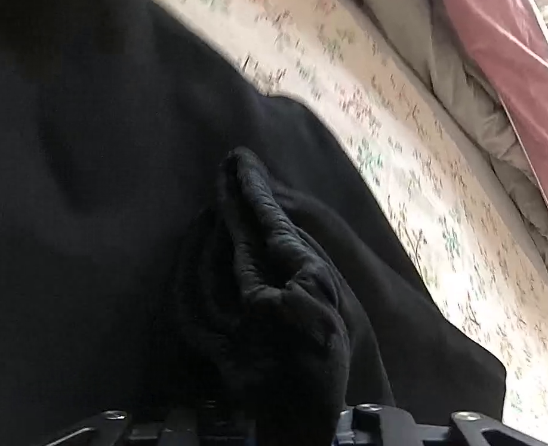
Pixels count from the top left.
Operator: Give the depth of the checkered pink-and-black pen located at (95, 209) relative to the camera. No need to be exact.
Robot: not found
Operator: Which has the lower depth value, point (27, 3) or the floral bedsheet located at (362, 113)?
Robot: point (27, 3)
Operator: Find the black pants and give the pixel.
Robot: (4, 161)
